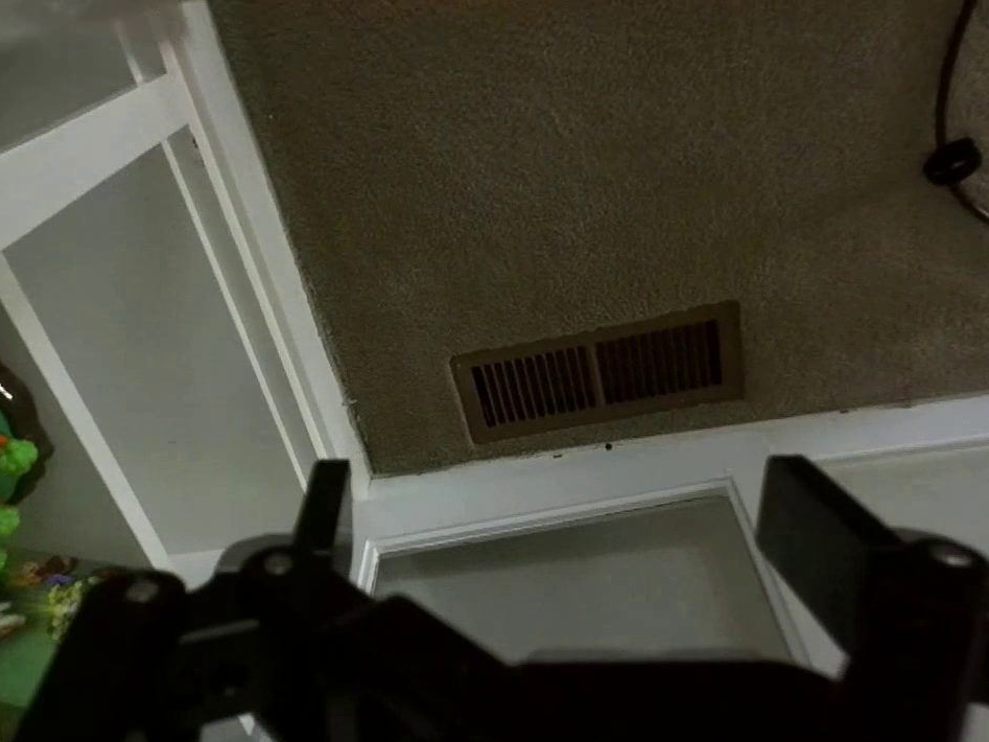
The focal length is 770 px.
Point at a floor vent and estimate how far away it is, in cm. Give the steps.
Position in the image: (658, 364)
Opposite edges: (461, 398), (741, 348)
Size in pixels = √((741 − 461)² + (398 − 348)²) = 284 px
True size ≈ 33.1 cm
Depth = focal length × true size ÷ size in pixels = 770 × 33.1 ÷ 284 = 89.7 cm
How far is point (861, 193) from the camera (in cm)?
77.6
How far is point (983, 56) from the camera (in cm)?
70.0
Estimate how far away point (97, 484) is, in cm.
56.5
